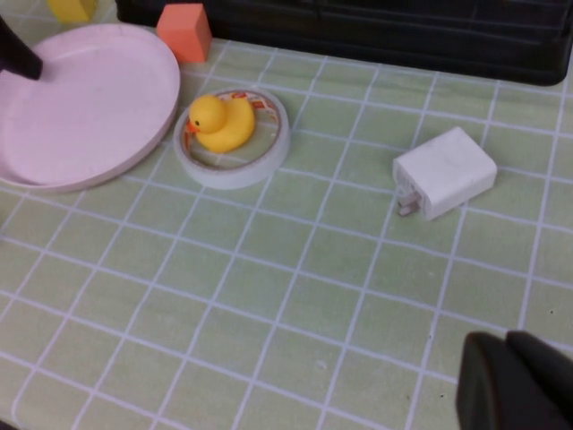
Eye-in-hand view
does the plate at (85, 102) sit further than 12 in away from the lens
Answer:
yes
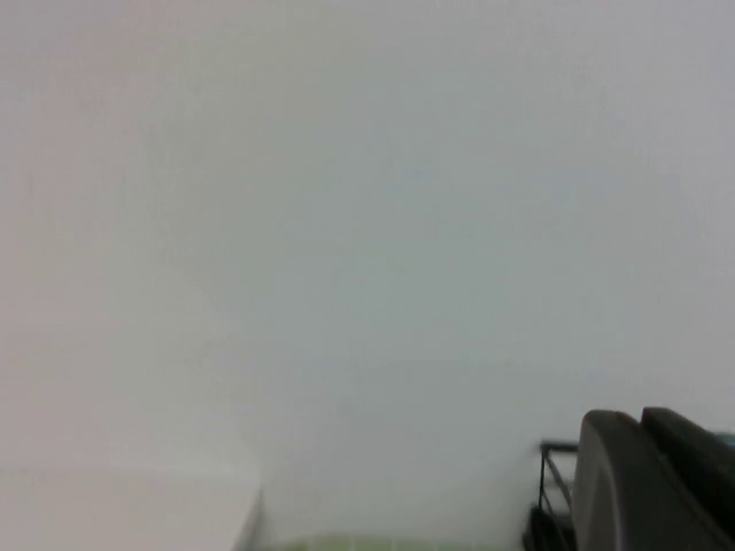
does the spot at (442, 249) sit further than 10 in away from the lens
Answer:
yes
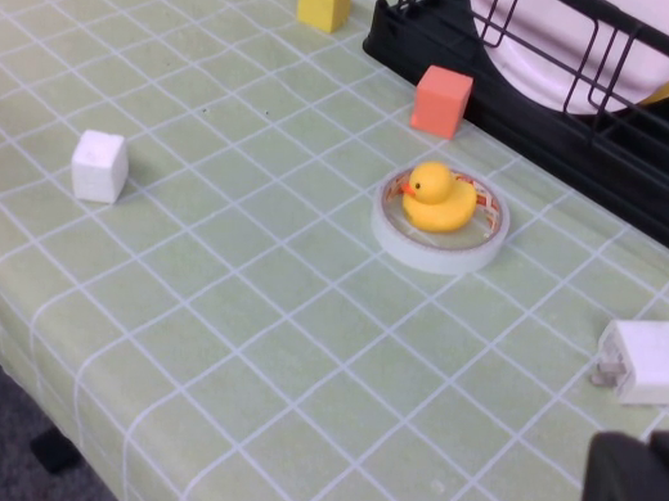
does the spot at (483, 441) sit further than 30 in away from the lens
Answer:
no
